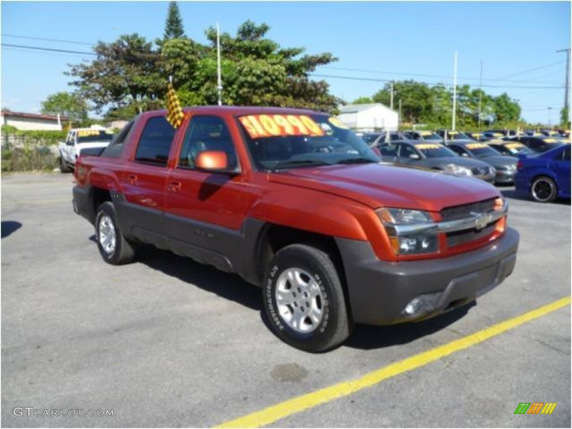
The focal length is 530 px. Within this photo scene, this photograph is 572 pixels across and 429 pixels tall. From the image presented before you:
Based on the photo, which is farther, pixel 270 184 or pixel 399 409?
pixel 270 184

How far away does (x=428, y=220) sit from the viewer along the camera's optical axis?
11.5 ft

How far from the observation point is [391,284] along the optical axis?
11.0ft

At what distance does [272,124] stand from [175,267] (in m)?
2.48

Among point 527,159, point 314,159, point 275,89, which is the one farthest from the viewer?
point 275,89

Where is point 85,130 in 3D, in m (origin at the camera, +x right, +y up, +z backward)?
(-8.12, 3.38, -21.59)

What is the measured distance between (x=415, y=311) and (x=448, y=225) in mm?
610

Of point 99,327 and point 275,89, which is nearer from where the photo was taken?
point 99,327

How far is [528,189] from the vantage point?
1252 cm

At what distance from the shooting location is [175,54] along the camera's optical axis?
109 feet

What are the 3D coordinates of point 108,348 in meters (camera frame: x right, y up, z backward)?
(-1.33, -1.01, -4.01)

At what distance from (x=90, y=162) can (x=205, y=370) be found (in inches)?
156

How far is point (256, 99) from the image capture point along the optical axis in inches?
1303

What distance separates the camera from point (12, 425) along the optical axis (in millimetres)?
3008

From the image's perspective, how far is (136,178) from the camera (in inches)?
221

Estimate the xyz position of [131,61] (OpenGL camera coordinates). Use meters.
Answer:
(-11.23, 11.15, -38.81)

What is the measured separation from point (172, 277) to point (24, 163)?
20560mm

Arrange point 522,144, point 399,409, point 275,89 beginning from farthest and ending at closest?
1. point 275,89
2. point 522,144
3. point 399,409

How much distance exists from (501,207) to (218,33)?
31.3m

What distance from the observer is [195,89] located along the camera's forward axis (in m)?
34.2

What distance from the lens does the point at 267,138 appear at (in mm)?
4539

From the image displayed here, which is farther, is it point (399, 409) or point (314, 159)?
point (314, 159)

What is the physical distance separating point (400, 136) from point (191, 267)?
19.4 m
